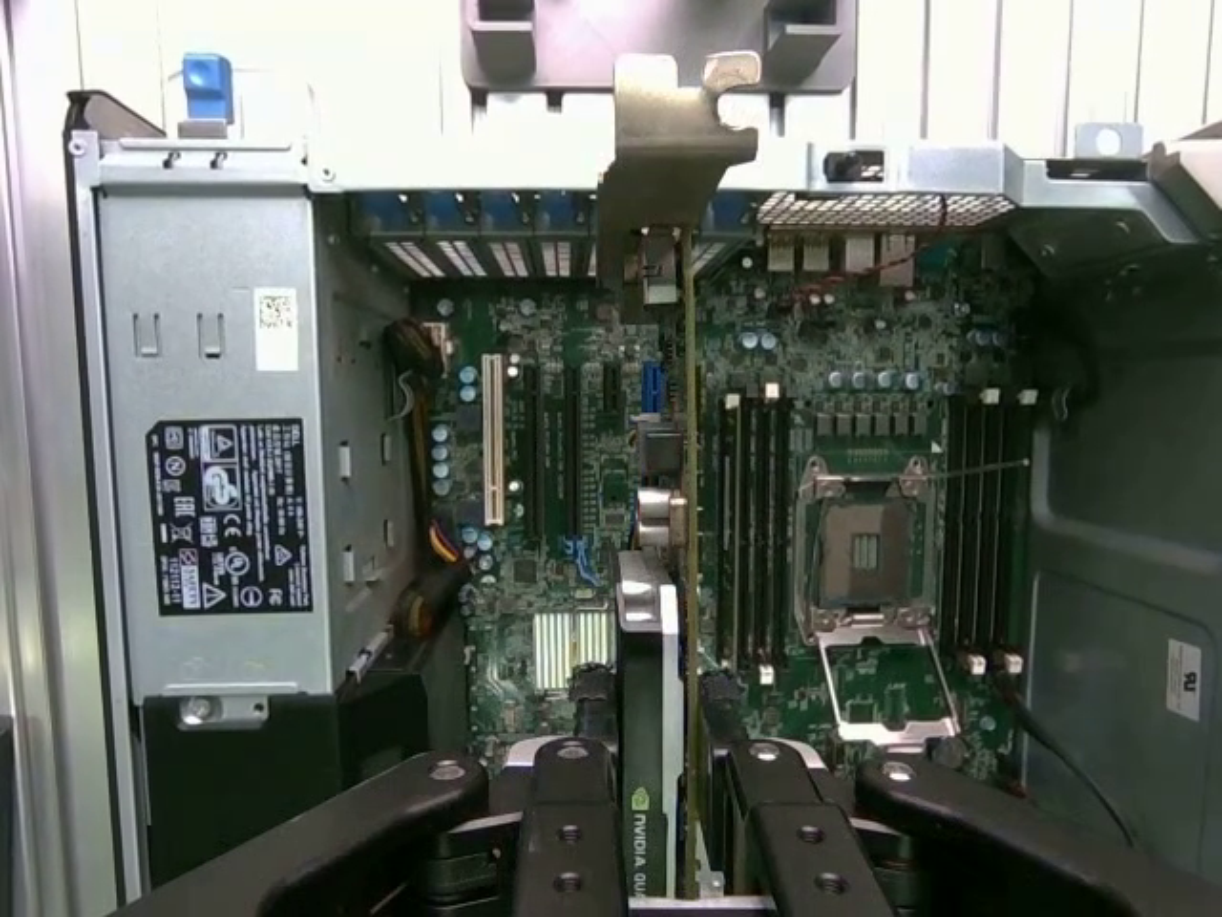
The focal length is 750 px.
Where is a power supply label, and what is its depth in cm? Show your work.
Pixel: (226, 478)
Opposite edges: (224, 421), (235, 612)
Apparent span = √((235 − 224)² + (612 − 421)²) = 191 px
Real span ≈ 6.3 cm
Distance from the camera = focal length × real span ÷ apparent span = 750 × 6.3 ÷ 191 = 24.7 cm
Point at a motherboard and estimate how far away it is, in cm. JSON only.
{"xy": [854, 396], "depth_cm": 39.8}
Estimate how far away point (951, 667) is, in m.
0.412
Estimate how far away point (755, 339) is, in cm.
39.0
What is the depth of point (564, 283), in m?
0.385
